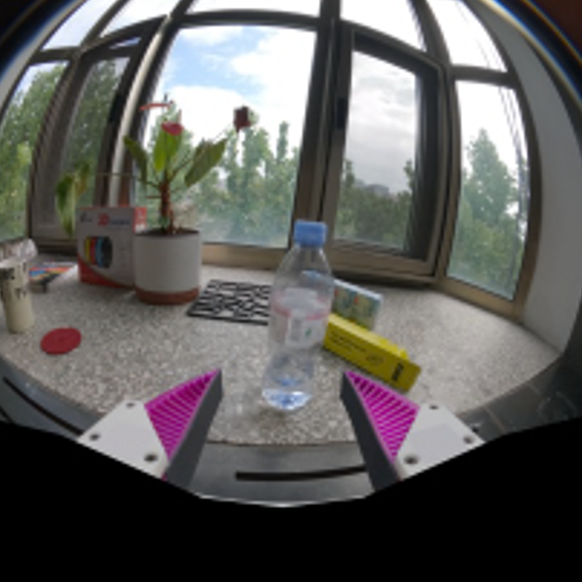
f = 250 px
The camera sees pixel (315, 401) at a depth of 0.302 metres.
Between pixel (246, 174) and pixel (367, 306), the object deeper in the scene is pixel (246, 174).
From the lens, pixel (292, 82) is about 0.710 metres away.
